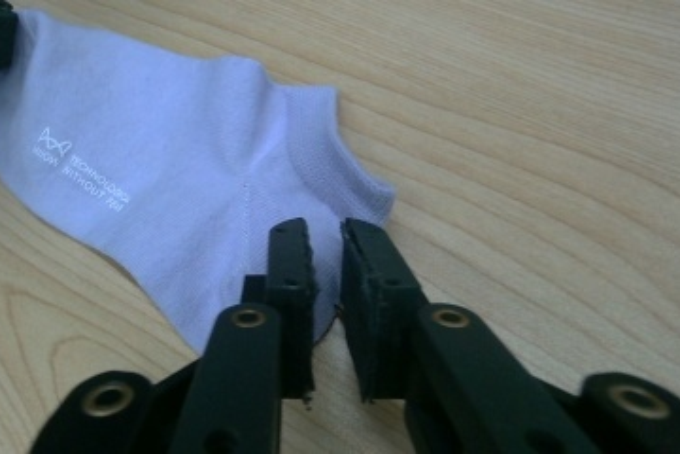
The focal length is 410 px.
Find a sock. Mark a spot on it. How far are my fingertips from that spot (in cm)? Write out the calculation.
Where the fingertips would meet: at (320, 258), depth ≈ 11.2 cm
Sock: at (163, 152), depth ≈ 14.2 cm
Ahead = object depth - fingertip depth = 14.2 - 11.2 = 3.0 cm
Right of the fingertips ≈ -5.2 cm
Down from the fingertips ≈ -3.4 cm
Distance = sqrt(ahead^2 + right^2 + down^2) = sqrt(3.0^2 + (-5.2)^2 + (-3.4)^2) = 6.9 cm
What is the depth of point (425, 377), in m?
0.07
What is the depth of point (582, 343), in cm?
9.6
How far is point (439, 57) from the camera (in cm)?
14.5
